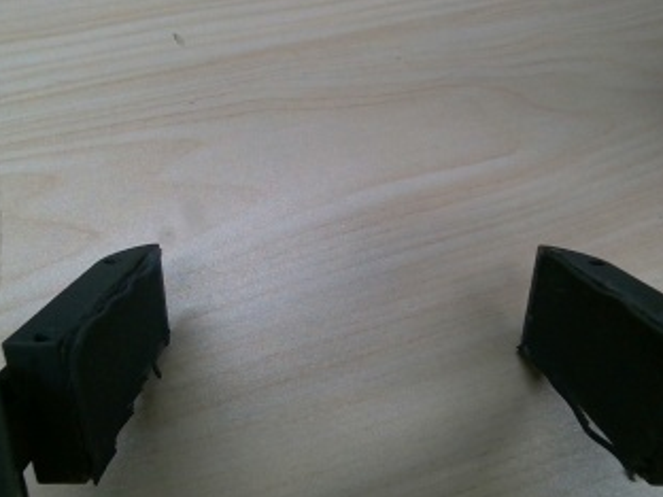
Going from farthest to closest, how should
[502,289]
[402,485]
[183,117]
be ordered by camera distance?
1. [183,117]
2. [502,289]
3. [402,485]

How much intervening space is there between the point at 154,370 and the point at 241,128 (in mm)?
71

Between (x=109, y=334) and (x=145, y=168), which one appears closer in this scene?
(x=109, y=334)

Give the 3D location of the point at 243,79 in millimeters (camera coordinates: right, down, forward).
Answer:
(-27, -52, 141)

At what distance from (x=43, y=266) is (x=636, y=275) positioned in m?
0.14

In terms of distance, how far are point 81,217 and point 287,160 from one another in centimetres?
5.6

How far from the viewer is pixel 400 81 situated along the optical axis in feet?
0.47

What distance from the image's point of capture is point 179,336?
10.2 centimetres

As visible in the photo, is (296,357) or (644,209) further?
(644,209)

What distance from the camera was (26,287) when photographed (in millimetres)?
105

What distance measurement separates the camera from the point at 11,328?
0.330 feet

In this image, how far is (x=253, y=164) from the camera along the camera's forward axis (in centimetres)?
12.6

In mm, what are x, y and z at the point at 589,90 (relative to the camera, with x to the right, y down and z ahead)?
(79, -49, 145)

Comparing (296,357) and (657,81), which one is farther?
(657,81)

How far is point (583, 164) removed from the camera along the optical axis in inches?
5.14

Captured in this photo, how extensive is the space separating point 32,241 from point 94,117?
0.137ft

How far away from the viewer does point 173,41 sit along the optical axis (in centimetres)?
14.8

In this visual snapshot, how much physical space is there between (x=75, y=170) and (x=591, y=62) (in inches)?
6.30

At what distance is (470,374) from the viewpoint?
0.332ft

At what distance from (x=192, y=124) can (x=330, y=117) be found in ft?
0.13

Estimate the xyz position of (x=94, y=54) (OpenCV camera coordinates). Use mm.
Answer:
(-76, -63, 144)

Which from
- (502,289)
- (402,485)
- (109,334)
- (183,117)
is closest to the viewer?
(109,334)

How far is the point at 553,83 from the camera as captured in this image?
146mm
